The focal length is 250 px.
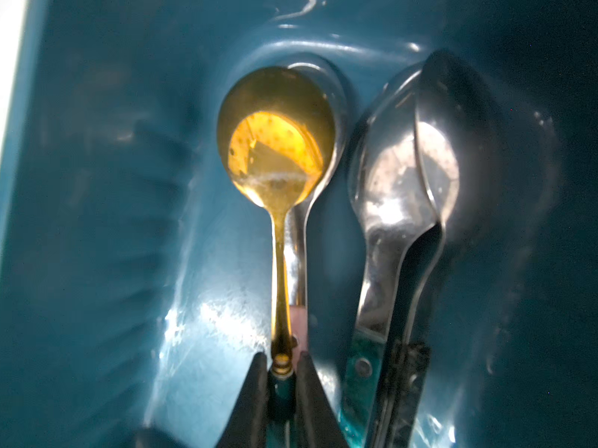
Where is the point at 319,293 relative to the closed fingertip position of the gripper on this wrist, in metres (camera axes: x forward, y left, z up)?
(0.013, -0.017, 0.023)

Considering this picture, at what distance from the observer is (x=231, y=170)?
8.5cm

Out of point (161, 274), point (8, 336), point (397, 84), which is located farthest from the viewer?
point (161, 274)

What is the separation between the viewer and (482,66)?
0.316ft

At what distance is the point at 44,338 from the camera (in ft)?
0.232

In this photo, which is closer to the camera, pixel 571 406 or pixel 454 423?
pixel 571 406

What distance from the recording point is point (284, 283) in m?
0.088

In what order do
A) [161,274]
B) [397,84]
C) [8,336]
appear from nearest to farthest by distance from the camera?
[8,336]
[397,84]
[161,274]

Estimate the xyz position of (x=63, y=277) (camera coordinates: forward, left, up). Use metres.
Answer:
(0.073, 0.075, -0.016)

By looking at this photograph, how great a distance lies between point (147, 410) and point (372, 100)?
167 mm

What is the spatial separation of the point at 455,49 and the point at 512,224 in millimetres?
63

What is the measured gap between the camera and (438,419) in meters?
0.106

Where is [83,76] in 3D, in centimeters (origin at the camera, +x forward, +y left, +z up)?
(6.4, 6.0, 3.8)

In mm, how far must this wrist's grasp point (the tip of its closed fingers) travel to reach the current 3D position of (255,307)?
25

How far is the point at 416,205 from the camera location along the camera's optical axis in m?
0.089

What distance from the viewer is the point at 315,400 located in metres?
0.071

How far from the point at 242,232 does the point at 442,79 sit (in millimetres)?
89

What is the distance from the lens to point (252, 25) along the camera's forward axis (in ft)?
0.335

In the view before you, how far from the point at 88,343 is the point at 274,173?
9.0 cm

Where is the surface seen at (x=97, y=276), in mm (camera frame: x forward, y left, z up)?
(84, 73, -18)

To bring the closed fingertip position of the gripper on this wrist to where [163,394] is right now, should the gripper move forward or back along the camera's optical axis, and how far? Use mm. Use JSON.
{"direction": "forward", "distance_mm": 23}

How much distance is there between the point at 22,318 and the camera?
0.210ft

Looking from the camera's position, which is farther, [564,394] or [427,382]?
[427,382]

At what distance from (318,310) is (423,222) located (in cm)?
5.2

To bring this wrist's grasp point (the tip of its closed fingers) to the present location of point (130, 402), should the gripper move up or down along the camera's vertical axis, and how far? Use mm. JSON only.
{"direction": "down", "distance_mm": 28}

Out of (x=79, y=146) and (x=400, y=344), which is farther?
(x=400, y=344)

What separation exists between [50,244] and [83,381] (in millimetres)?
54
